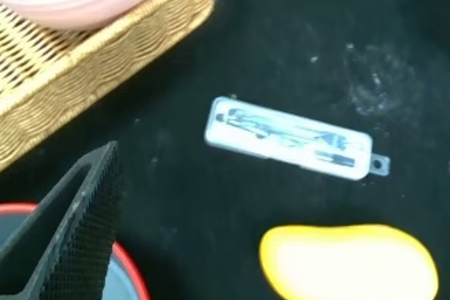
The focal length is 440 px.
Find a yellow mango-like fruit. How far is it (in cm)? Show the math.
Location: (359, 269)
Endpoints: (263, 269), (435, 269)
Size in the image = 435 - 263 = 172 px
True size ≈ 11.4 cm
Depth = focal length · true size / size in the image = 440 · 11.4 / 172 = 29.2 cm
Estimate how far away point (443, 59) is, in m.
0.391
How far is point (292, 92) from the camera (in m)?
0.357
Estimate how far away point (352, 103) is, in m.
0.363
